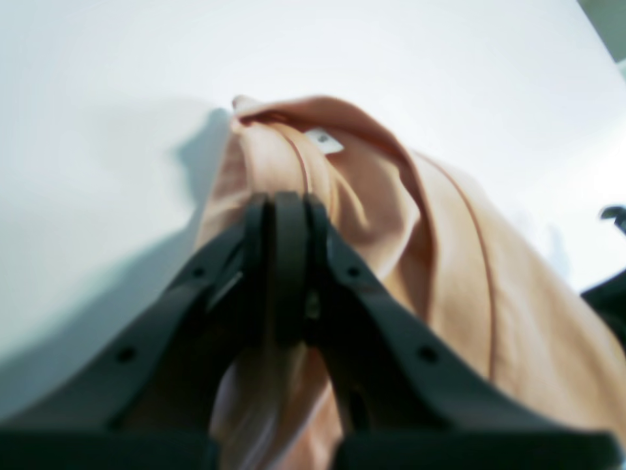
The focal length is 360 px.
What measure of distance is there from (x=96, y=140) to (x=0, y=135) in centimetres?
2.7

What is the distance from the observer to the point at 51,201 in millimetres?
103

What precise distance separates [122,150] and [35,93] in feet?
0.104

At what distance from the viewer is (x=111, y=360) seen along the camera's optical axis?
58 millimetres

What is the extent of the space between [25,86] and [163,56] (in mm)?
51

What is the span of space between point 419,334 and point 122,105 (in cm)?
12.3

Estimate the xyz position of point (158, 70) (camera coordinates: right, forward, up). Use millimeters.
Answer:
(-61, 134, 65)

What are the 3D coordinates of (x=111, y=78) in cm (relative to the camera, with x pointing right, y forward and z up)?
(-7.4, 12.4, 5.7)

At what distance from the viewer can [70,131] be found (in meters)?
0.111

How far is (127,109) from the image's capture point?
0.406 feet

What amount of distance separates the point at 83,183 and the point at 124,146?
2.0 cm

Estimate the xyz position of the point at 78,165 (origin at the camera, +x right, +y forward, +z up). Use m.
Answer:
(-0.077, 0.110, 0.023)

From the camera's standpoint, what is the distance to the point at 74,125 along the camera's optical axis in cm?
11.2

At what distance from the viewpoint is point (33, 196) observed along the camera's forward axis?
0.100m

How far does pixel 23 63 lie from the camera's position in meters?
0.109

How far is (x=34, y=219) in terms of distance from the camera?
99 mm

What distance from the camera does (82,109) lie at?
115 mm
